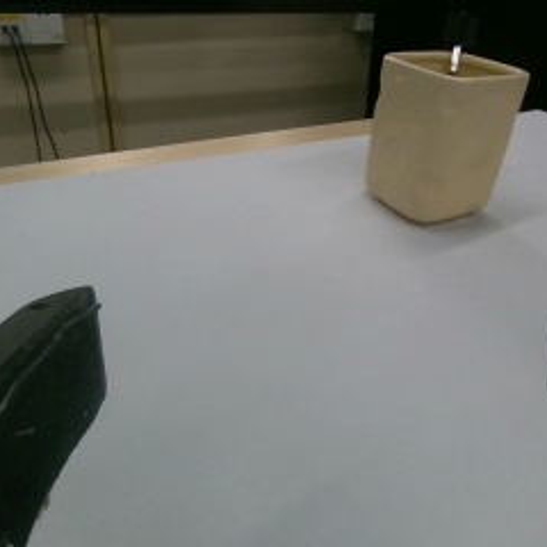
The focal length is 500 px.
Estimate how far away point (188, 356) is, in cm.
24.5
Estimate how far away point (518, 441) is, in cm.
21.5
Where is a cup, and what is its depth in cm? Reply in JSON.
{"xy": [443, 119], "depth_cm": 32.4}
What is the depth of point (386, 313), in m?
0.284
